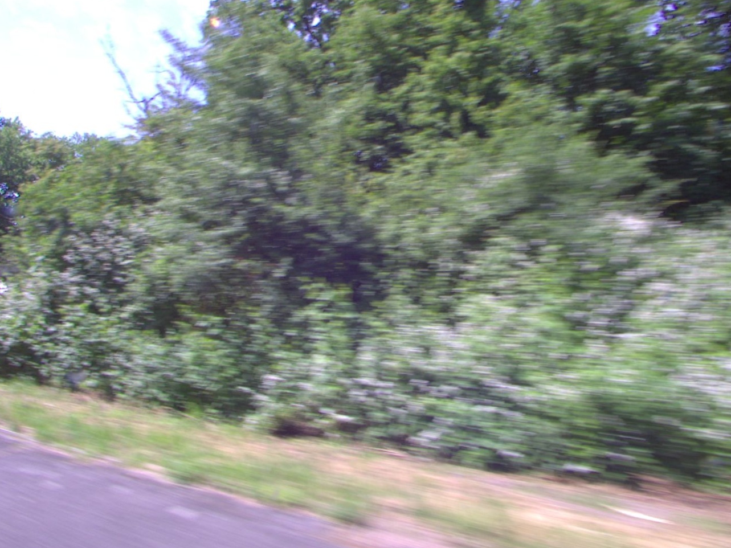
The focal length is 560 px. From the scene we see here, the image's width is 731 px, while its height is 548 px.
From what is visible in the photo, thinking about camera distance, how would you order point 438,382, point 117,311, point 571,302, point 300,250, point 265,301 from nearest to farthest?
point 438,382 < point 571,302 < point 265,301 < point 300,250 < point 117,311

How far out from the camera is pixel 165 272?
981cm

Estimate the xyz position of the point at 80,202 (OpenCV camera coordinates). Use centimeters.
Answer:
(-609, -146, 1190)

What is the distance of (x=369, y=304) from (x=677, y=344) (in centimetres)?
444

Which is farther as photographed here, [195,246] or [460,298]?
[195,246]

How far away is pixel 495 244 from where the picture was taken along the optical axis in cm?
853

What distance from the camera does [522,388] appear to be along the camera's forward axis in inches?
257

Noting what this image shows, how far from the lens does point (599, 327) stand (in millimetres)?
7118

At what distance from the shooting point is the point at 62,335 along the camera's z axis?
10854mm

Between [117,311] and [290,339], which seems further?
[117,311]

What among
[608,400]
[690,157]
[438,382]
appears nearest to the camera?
[608,400]

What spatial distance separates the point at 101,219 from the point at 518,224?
8132 millimetres

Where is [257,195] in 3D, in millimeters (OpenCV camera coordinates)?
(-1901, -1320, 9852)

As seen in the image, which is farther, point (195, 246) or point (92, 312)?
point (92, 312)

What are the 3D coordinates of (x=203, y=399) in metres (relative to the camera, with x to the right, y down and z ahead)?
(-2.52, 1.87, 8.59)

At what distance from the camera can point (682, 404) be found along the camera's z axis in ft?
19.1

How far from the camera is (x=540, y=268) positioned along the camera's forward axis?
26.5 ft

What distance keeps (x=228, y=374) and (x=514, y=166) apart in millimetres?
5560

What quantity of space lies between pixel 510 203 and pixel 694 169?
253 inches

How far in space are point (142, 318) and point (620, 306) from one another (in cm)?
845

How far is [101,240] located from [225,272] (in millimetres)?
3142

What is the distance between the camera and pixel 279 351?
28.5ft

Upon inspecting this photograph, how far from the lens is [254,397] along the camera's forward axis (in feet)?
27.2
